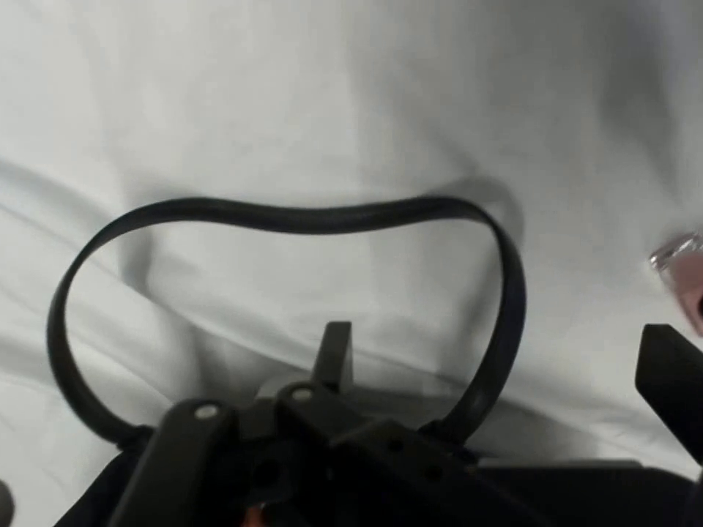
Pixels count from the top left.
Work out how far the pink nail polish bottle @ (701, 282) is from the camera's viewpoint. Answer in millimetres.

227 millimetres

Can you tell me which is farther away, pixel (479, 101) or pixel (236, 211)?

pixel (236, 211)

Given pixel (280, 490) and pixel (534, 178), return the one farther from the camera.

pixel (534, 178)

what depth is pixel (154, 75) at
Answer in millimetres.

275 millimetres

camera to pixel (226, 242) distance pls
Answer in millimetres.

306 millimetres

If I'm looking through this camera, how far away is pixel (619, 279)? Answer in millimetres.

270 millimetres

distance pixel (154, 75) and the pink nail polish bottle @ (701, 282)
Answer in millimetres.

276 millimetres

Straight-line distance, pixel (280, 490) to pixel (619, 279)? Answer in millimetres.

221 millimetres

